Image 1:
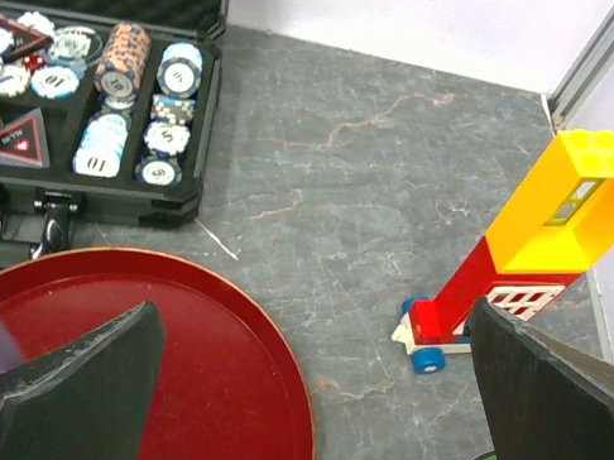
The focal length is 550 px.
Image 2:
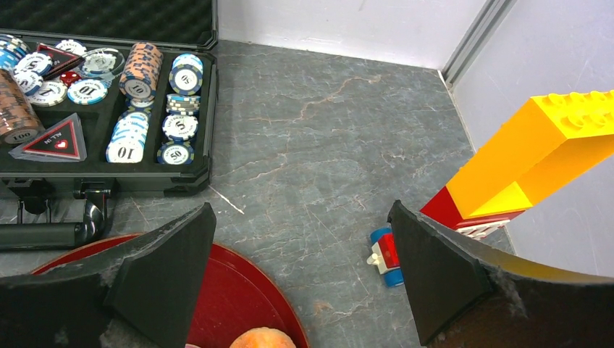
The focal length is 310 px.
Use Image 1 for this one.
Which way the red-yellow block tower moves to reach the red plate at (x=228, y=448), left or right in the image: left.
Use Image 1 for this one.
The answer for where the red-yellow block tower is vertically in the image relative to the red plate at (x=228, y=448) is up.
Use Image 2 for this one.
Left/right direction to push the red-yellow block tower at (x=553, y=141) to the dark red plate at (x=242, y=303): left.
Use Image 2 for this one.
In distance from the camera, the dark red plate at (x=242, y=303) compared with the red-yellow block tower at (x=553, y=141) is farther.
